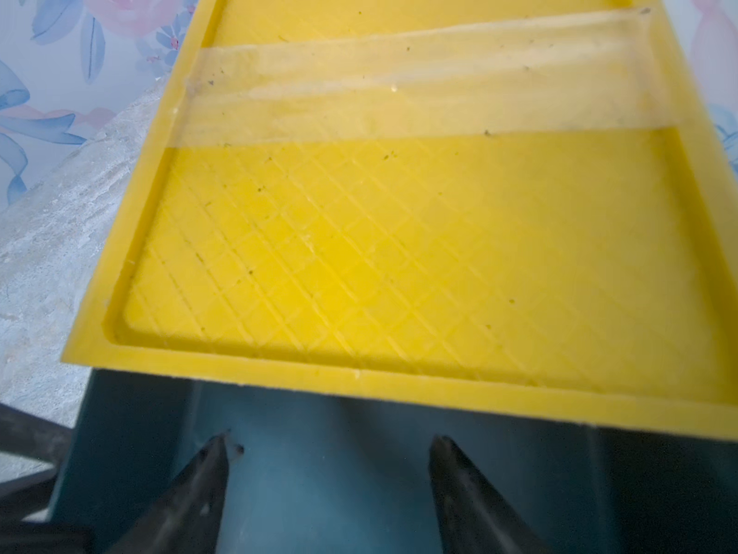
the point at (170, 370) distance to camera - 83 mm
the point at (659, 113) distance from viewpoint - 117 mm
the point at (560, 103) distance to camera - 121 mm
the point at (163, 322) depth estimate - 94 mm
viewer distance to the point at (214, 433) - 167 mm
lens-to-point at (246, 102) distance - 127 mm
the point at (301, 258) depth estimate - 102 mm
